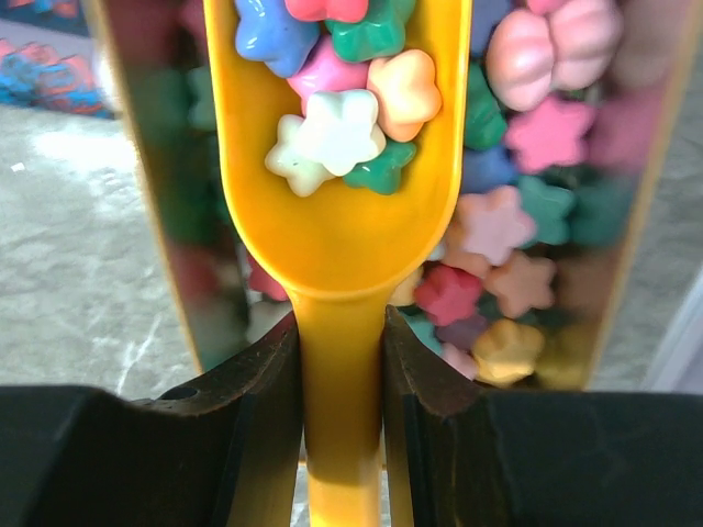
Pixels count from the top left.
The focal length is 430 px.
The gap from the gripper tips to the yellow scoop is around 38 mm.
